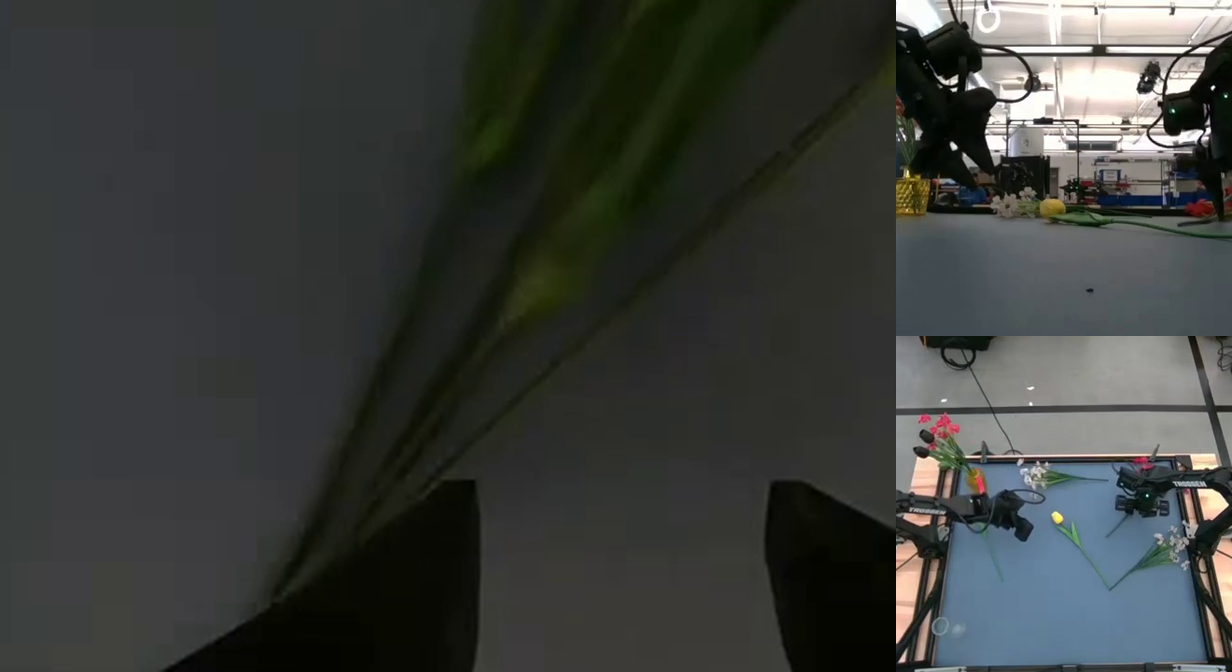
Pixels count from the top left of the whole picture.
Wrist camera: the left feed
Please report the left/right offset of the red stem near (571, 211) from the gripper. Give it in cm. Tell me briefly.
It comes to 0.8 centimetres left.
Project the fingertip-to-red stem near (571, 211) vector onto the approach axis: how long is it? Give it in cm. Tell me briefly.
1.3 centimetres more.
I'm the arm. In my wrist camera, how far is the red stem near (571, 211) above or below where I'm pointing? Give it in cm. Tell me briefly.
A correction of 3.7 centimetres up.
